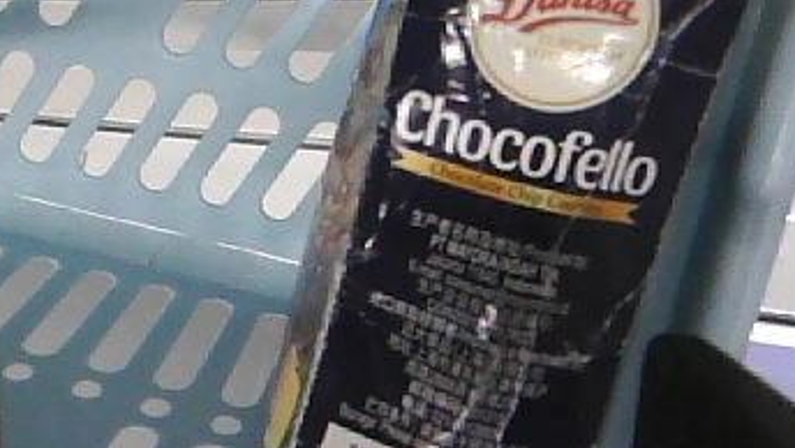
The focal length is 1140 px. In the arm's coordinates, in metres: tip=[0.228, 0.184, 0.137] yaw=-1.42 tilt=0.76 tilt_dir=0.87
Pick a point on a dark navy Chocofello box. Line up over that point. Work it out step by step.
Dark navy Chocofello box: at (518, 296)
Spot straight below the gripper: (417, 417)
Offset right in the picture ≈ 0.014 m
Offset up in the picture ≈ 0.015 m
Picture right, in the arm's axes = (cos(yaw), sin(yaw)) = (cos(-1.42), sin(-1.42)) = (0.150, -0.989)
Picture up, in the arm's axes = (-sin(yaw), cos(yaw)) = (0.989, 0.150)
Move = offset right * picture right + offset up * picture up = 0.014 * (0.150, -0.989) + 0.015 * (0.989, 0.150) = (0.017, -0.012) m
Target = tip + move = (0.228, 0.184) + (0.017, -0.012) = (0.245, 0.172) m
Length of the move = sqrt(0.017^2 + (-0.012)^2) = 0.021 m
Lined up before the move (within 0.02 m)? 0.021 >= 0.02, so no
